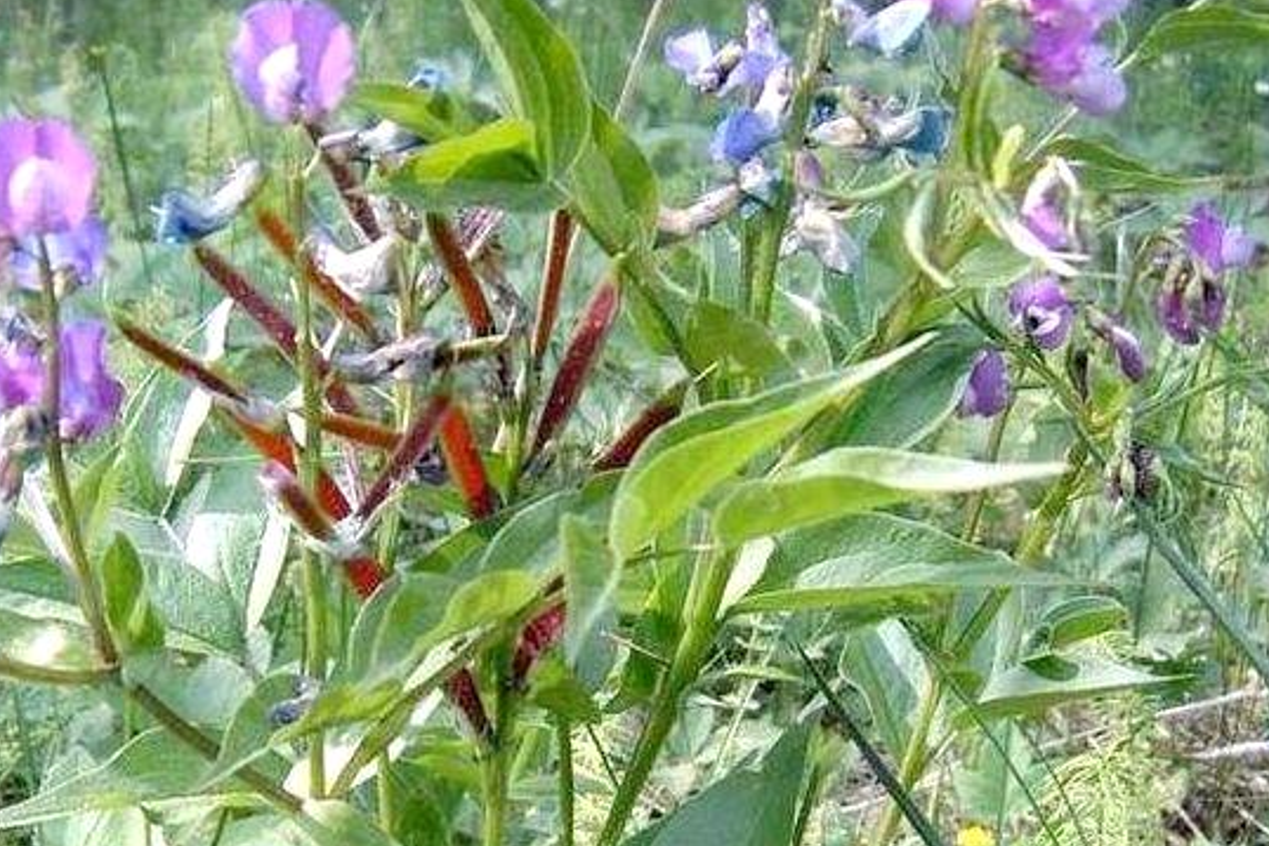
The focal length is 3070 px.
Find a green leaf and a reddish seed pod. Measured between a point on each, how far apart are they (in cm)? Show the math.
Green leaf: at (859, 486), depth ≈ 41.6 cm
Reddish seed pod: at (576, 364), depth ≈ 47.7 cm
Gap in the image plane ≈ 4.4 cm
Depth gap = 47.7 - 41.6 = 6.1 cm
Total distance = √(gap in the image plane² + depth gap²) = √(4.4² + 6.1²) = 7.5 cm
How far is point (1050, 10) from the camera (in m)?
0.454
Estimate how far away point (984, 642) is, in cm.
55.5
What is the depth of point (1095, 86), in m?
0.462
